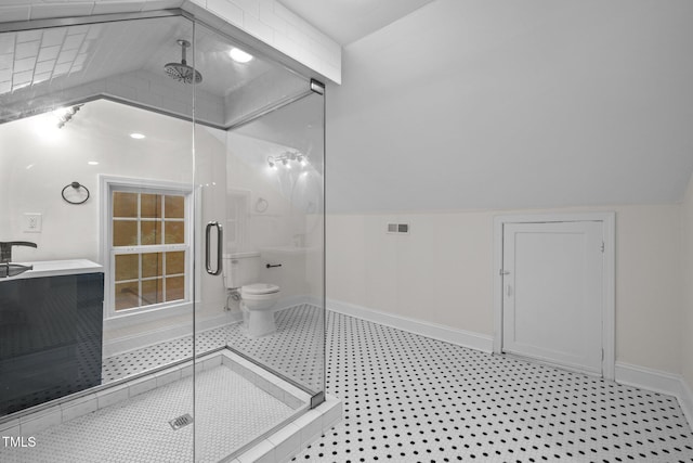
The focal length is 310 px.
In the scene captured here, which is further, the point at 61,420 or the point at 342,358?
the point at 342,358

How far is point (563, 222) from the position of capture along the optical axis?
258cm

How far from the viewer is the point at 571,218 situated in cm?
254

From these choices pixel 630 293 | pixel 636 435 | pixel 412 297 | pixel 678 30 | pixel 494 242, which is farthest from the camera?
pixel 412 297

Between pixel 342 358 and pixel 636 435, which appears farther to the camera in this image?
pixel 342 358

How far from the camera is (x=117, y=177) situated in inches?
68.2

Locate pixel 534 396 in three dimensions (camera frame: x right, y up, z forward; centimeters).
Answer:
(130, -114, 215)

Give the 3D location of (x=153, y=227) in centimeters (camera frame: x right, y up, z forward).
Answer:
(-117, 3, 189)

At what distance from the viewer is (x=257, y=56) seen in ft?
5.65

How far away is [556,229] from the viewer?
8.56ft

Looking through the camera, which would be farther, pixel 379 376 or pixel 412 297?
pixel 412 297

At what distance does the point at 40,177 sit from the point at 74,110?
14.0 inches

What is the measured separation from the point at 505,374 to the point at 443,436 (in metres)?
1.02

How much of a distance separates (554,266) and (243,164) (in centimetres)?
260

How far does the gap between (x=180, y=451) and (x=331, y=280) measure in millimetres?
2734

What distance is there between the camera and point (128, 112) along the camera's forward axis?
170 cm

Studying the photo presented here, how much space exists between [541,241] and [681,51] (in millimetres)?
1533

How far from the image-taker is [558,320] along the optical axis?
2.62 meters

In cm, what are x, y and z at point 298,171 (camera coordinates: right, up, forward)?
(-30, 37, 191)

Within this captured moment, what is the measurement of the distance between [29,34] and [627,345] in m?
3.92

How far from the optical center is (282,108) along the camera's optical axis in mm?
1885

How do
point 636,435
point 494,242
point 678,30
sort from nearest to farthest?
point 678,30
point 636,435
point 494,242

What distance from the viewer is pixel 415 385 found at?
227 centimetres
